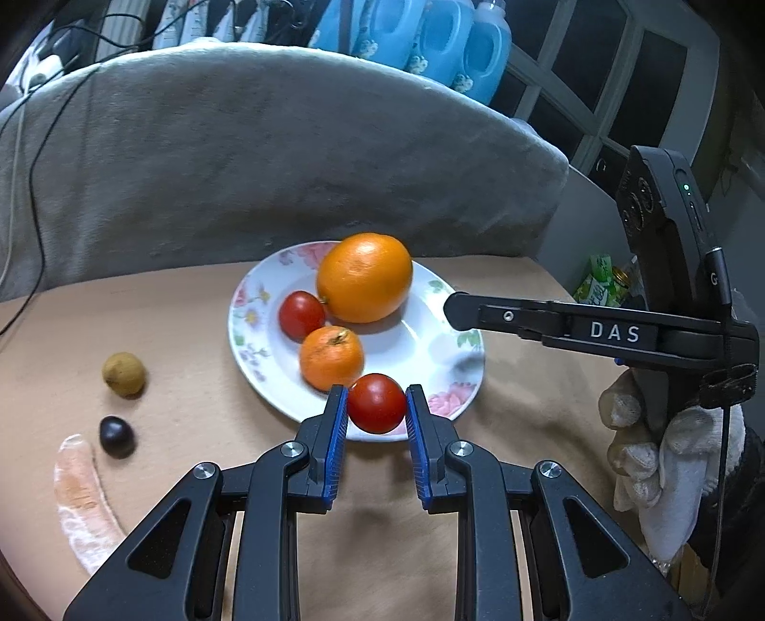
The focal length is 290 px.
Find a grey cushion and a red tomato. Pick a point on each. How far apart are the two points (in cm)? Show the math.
Grey cushion: pixel (268, 158), depth ≈ 18.8 cm
Red tomato: pixel (300, 315), depth ≈ 18.9 cm
Offset across the image ≈ 12.3 cm
Depth offset = 18.9 − 18.8 = 0.1 cm
Straight-line distance = √(offset across the image² + depth offset²) = √(12.3² + 0.1²) = 12.3 cm
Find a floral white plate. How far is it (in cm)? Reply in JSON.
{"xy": [430, 334], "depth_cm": 23.1}
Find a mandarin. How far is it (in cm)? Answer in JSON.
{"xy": [332, 357], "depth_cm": 16.4}
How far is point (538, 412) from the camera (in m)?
0.21
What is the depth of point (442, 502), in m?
0.07
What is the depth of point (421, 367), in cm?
21.0
